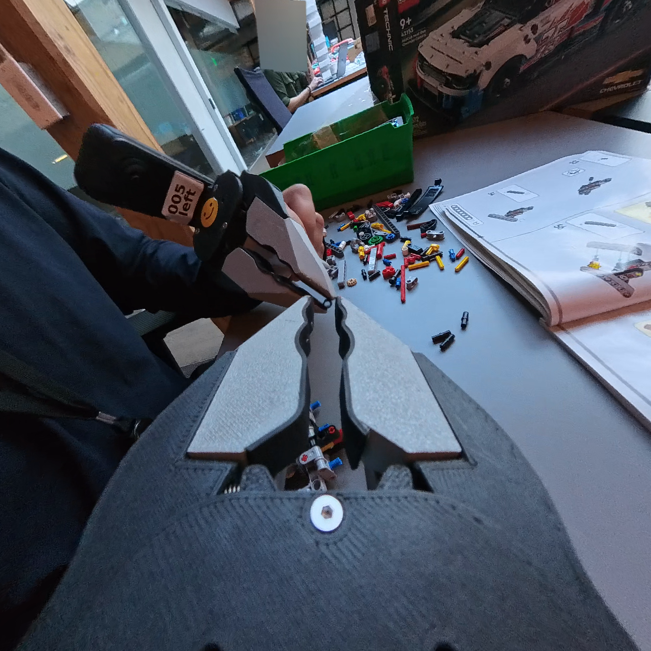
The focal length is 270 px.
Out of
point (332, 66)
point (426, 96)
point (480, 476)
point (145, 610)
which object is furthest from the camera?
point (332, 66)

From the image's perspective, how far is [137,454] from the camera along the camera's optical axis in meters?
0.06

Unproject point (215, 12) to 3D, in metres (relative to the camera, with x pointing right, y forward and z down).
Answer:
(-1.885, 4.678, -5.357)

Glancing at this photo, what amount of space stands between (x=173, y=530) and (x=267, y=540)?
17 mm

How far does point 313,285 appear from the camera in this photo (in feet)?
0.55

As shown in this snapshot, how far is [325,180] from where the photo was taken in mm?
503

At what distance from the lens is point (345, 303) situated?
127 millimetres

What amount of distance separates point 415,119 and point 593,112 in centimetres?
31.4

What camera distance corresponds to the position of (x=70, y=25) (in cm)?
68.8

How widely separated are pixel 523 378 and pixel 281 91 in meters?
3.46

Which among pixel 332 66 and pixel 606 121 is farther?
pixel 332 66

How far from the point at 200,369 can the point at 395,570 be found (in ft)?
1.33

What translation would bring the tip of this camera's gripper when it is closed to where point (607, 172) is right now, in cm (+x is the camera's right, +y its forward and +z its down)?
(31.3, 15.1, -15.6)

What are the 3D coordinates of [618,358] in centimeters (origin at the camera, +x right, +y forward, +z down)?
(19.3, 17.9, 2.2)

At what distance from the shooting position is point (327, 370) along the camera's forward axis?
0.27m

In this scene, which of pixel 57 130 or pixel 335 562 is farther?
pixel 57 130

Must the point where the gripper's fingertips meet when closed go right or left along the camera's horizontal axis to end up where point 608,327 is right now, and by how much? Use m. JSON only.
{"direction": "right", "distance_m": 0.203}

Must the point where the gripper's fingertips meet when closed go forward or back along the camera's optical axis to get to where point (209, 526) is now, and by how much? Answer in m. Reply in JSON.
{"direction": "back", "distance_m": 0.105}

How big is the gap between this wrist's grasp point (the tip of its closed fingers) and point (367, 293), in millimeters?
180

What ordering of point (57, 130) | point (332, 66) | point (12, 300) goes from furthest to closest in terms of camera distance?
point (332, 66) → point (57, 130) → point (12, 300)

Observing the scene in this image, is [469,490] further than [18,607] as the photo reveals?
No

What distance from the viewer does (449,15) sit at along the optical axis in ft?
1.57

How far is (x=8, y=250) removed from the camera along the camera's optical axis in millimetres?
232

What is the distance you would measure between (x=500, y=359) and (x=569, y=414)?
52mm

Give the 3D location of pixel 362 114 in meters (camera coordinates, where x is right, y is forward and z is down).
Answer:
(0.079, 0.575, -0.445)

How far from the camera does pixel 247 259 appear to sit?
0.20 meters

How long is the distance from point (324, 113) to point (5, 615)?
53.38 inches
